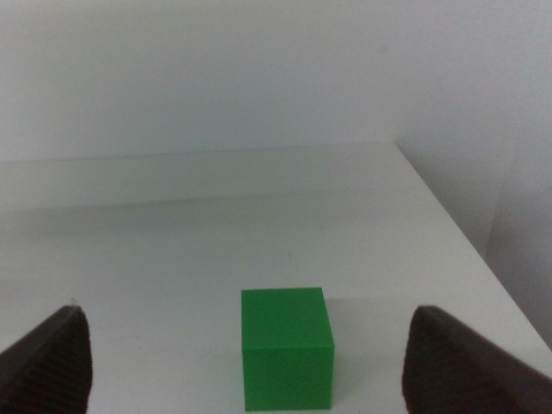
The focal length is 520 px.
- How far away along the pointing direction is the green cube seen at [285, 347] from the gripper fingertips? In centimeters, please. Leave out the unit.
= 14.1
- The green cube seen at [285, 347]: lateral and vertical shift needed to align the TCP? In centimeters, please. Leave out the unit. Count right and up as positive.
= [2.9, -10.1]
